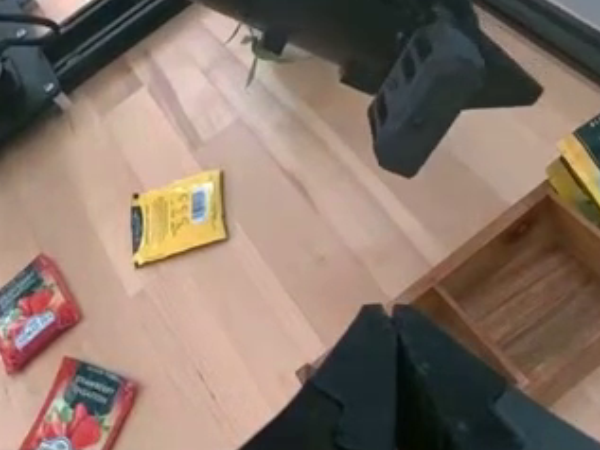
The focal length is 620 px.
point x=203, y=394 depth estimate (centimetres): 37.9
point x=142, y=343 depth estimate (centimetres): 41.4
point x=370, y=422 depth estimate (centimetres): 6.7
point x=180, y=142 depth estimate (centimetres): 50.1
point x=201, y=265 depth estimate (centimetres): 43.0
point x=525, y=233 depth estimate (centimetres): 32.7
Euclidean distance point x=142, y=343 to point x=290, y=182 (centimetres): 14.9
